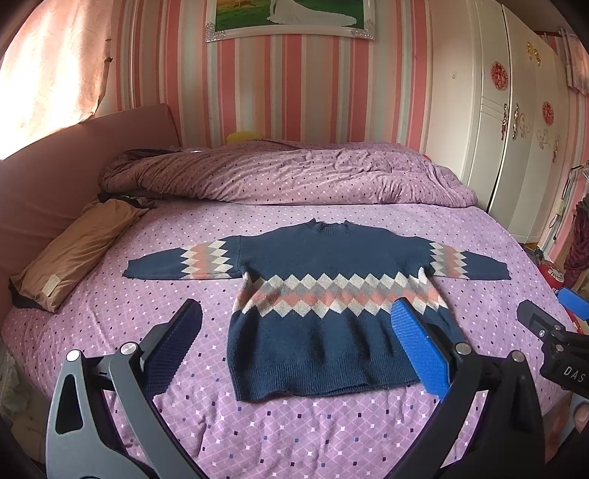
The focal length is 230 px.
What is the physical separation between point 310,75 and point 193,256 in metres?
1.573

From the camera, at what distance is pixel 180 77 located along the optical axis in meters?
1.413

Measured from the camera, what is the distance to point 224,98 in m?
1.551

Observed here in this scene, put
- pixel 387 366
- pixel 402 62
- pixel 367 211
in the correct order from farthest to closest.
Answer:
pixel 402 62
pixel 367 211
pixel 387 366

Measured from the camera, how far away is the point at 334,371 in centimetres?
36.5

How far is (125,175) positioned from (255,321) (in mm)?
1064

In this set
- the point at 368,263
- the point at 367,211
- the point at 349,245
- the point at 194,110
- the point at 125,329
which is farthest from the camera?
the point at 194,110

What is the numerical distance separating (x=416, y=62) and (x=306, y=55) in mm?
912

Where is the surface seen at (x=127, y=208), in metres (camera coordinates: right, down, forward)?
(-0.792, -0.144, 0.881)

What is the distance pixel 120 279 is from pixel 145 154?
2.815ft

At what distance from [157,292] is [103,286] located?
0.224 meters

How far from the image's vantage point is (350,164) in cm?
107.4

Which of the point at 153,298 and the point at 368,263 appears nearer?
the point at 153,298

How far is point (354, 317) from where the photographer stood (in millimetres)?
487

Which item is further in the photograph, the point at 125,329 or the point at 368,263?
the point at 368,263

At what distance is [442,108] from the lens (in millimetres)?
1297

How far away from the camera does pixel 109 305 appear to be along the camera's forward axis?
1.526 ft

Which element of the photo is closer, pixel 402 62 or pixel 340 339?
pixel 340 339

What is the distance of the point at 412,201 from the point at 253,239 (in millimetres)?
769

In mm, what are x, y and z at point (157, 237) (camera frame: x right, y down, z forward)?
(-521, -7, 767)

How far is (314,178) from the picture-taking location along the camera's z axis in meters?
0.972

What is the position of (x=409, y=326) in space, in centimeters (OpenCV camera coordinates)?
(5.4, 4.1, 9.4)

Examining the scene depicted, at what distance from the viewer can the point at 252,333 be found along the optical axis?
43.4 cm
